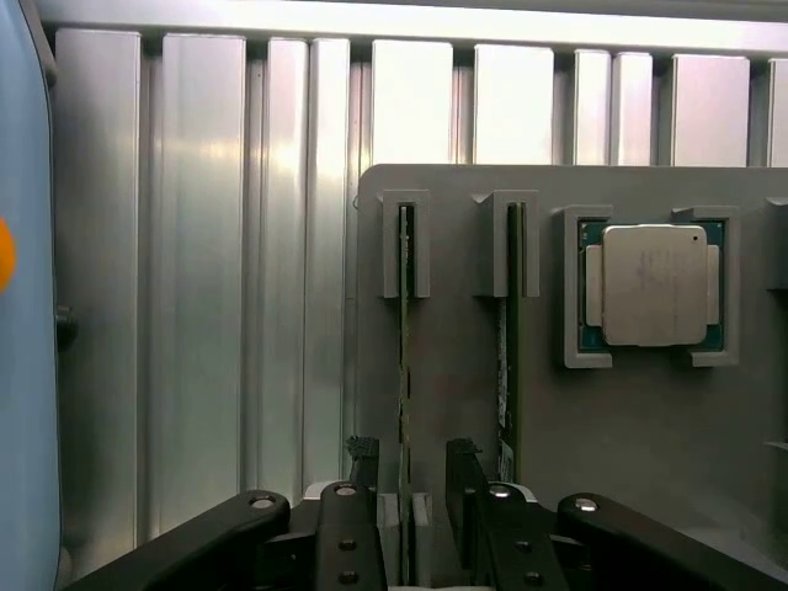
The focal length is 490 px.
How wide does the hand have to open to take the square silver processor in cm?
Approx. 3.9 cm

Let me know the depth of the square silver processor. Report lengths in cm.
Approx. 17.0 cm

